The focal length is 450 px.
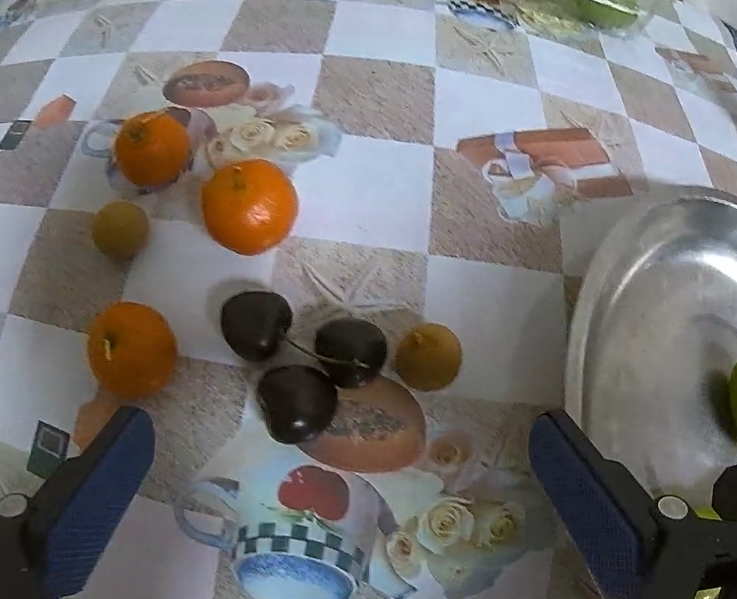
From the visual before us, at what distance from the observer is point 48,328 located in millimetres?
172

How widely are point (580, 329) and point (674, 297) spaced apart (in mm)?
93

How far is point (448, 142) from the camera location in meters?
0.222

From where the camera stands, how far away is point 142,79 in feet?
0.749

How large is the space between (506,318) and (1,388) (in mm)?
237

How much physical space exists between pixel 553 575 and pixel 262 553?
0.389 ft

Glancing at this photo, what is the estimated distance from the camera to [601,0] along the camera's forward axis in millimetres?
251

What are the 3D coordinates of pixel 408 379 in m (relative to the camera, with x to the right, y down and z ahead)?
(0.015, 0.030, 0.167)

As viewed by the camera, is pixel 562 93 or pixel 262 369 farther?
pixel 562 93

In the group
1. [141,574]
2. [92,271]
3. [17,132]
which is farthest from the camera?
[17,132]

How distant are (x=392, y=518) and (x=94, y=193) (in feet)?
0.685

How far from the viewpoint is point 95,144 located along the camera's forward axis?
0.210 meters

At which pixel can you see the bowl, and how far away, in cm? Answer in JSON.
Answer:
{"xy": [691, 238], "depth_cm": 20.0}

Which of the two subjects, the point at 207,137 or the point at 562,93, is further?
the point at 562,93

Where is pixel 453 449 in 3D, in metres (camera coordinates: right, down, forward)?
(0.034, 0.059, 0.171)

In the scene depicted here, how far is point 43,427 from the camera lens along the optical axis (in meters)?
0.156

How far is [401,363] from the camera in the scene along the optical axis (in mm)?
167

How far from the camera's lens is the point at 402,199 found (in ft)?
0.682
